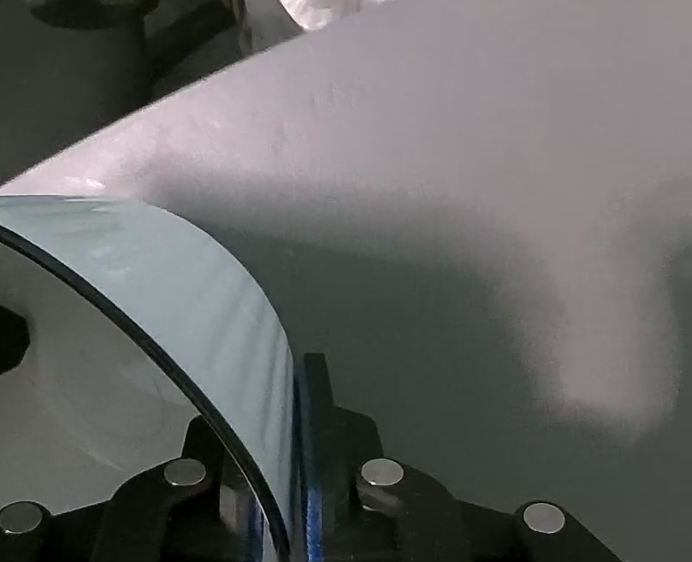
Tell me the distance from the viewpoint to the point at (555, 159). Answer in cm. 14.7 cm.
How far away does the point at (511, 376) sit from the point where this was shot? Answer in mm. 154 mm.
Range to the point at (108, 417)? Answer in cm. 13.9 cm.
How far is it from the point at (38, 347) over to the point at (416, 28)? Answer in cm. 15.0 cm.
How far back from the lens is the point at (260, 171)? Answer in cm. 16.1 cm.
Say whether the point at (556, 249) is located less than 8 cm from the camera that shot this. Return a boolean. False
